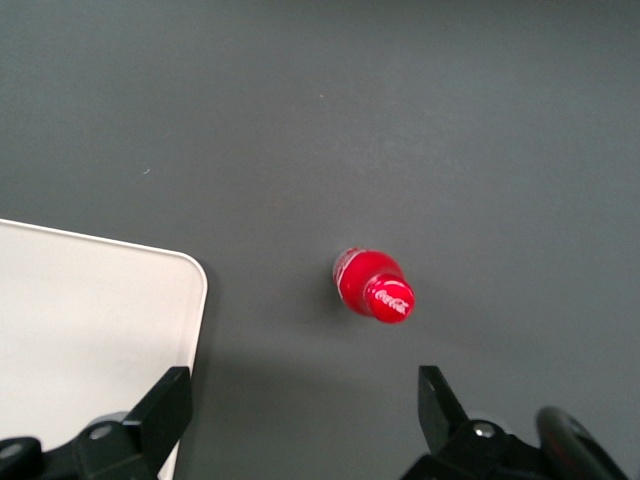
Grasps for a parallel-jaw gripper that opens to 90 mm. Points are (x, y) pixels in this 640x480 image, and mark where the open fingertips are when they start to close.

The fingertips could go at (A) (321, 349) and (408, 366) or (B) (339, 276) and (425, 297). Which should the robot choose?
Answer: B

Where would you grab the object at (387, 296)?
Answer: [[354, 338], [405, 245]]

